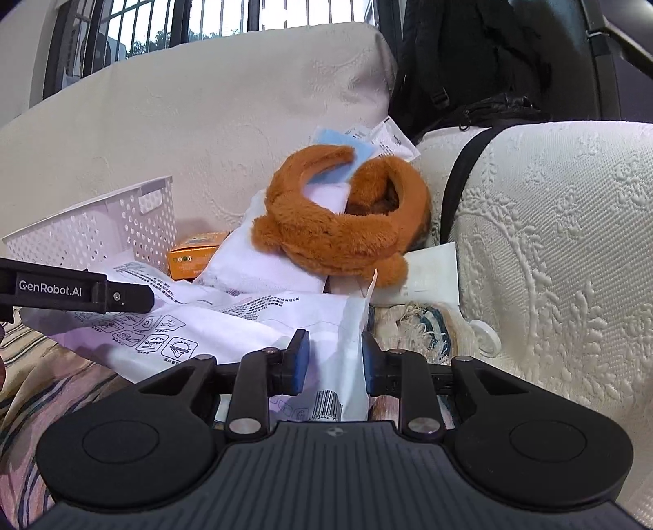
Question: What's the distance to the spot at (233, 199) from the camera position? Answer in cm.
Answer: around 52.7 centimetres

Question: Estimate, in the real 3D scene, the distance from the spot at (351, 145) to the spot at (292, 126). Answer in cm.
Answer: around 19.5 centimetres

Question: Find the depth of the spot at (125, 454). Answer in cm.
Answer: around 3.9 centimetres

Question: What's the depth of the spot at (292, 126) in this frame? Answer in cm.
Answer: around 51.3 centimetres

